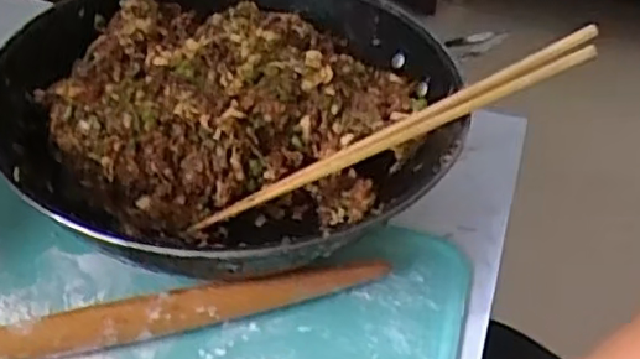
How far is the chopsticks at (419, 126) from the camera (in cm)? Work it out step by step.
Opposite edges: (201, 229), (599, 31)
Real span ≈ 28.8 cm
Span in pixels = sqrt((599 - 201)^2 + (229 - 31)^2) = 445 px
Focal length ≈ 780 px
Distance from the camera = focal length * real span / span in pixels = 780 * 28.8 / 445 = 50.5 cm
